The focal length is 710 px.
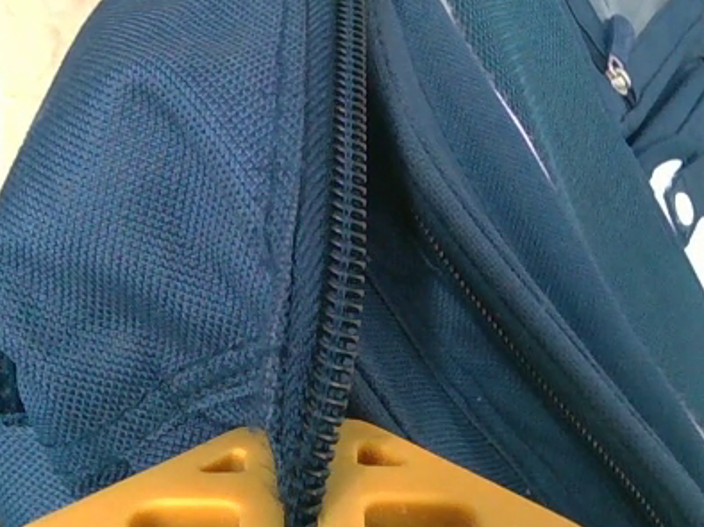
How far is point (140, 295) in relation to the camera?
0.312 ft

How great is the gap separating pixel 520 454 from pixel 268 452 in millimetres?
94

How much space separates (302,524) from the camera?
0.072m

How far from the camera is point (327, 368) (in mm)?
80

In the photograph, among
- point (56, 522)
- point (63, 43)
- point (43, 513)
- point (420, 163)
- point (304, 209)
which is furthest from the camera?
point (63, 43)

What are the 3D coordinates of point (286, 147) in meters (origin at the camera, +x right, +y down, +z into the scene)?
(-0.009, -0.015, 0.091)

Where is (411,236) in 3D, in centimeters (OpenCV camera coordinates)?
(1.3, -0.6, 15.2)

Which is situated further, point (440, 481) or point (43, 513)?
point (43, 513)

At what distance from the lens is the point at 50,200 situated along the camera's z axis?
0.307 feet

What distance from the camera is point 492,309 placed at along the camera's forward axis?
15.1 cm

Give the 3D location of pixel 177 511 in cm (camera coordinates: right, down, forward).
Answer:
(-1.8, 2.5, 7.3)

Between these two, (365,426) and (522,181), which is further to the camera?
(522,181)

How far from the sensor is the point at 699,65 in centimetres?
35.1

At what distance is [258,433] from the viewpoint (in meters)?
0.088

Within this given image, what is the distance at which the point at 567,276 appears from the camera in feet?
0.537

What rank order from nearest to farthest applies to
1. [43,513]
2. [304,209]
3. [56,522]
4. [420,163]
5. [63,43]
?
[56,522], [304,209], [43,513], [420,163], [63,43]

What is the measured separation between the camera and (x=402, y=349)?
15.7 cm

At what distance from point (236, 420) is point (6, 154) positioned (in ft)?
0.776

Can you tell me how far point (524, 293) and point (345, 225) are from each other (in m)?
0.074

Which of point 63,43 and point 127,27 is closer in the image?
point 127,27

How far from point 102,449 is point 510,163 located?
0.106 metres

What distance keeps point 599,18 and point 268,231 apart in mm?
267
